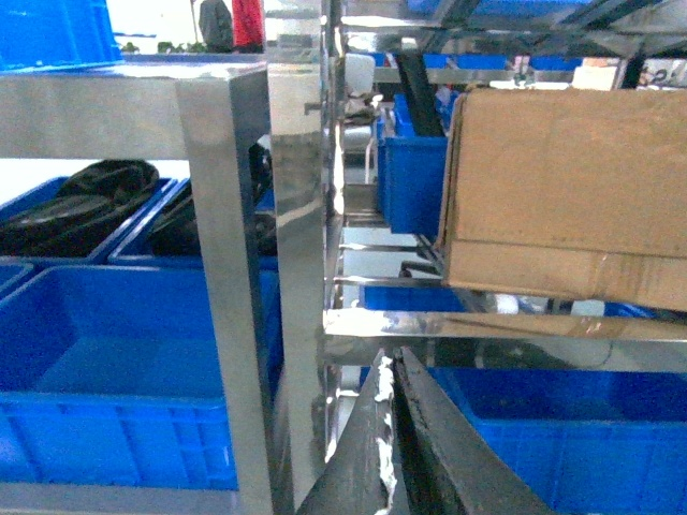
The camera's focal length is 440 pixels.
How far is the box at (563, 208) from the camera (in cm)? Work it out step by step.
Actual size ≈ 19.8 cm
Endpoints: (563, 91), (563, 297)
Size in the image = 297 − 91 = 206 px
Distance = focal length × actual size / size in the image = 440 × 19.8 / 206 = 42.3 cm
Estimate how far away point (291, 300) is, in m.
0.378
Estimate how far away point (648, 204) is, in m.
0.399
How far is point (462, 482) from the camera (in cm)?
6.3
